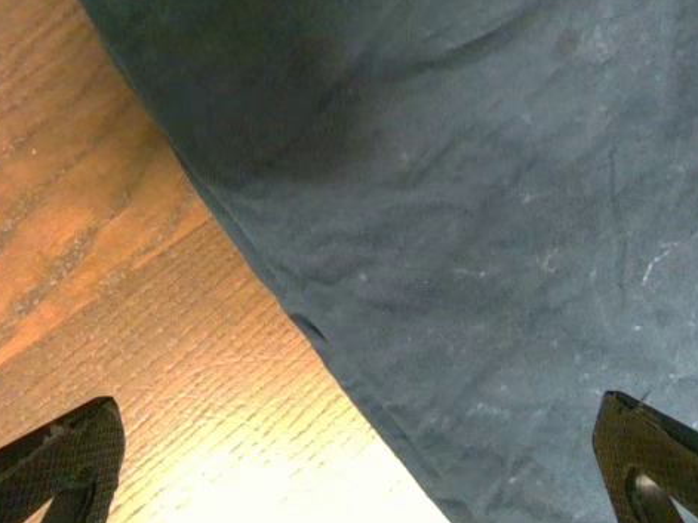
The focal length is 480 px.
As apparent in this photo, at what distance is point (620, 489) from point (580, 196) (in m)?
0.15

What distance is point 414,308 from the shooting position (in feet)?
0.68

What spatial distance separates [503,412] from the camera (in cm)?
21.5

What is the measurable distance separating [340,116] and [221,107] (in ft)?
0.16

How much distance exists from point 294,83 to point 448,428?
0.532ft

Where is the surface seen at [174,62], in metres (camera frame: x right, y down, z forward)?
(-0.070, -0.079, 0.191)

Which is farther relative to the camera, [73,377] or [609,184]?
[609,184]

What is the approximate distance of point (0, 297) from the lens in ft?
0.61

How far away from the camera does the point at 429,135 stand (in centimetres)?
20.4

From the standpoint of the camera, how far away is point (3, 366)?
0.19 metres

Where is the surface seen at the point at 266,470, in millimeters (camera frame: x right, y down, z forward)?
(-35, 89, 204)

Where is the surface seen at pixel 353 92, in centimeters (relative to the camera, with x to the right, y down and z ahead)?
(0.2, -7.0, 19.9)

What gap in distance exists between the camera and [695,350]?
224 mm

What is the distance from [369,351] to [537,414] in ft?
0.27

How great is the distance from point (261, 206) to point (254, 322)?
4.8 cm

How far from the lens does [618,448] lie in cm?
8.5

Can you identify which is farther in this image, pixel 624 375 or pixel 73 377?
pixel 624 375

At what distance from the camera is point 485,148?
0.21m

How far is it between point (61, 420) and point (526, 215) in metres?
0.19

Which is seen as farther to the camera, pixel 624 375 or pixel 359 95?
pixel 624 375

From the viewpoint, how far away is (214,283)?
0.655 feet
